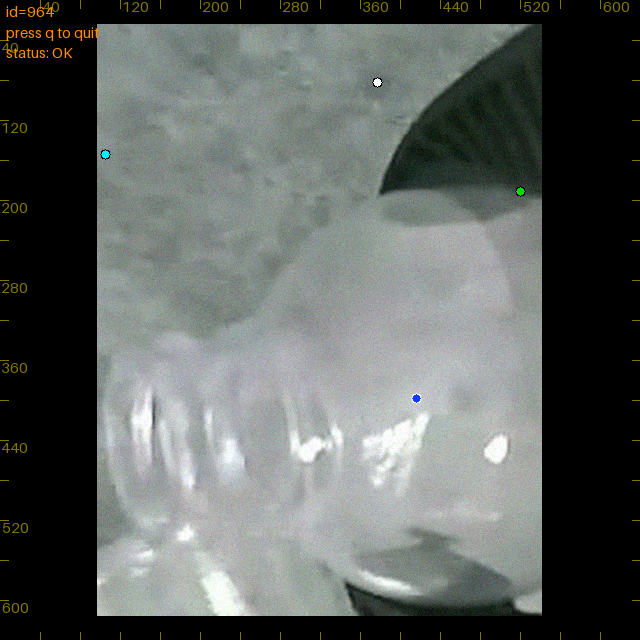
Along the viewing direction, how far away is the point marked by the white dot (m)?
0.183
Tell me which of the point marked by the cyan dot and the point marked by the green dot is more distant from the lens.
point marked by the cyan dot
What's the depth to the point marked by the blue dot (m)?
0.117
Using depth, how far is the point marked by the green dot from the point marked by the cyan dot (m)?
0.082
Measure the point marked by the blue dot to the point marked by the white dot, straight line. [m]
0.082
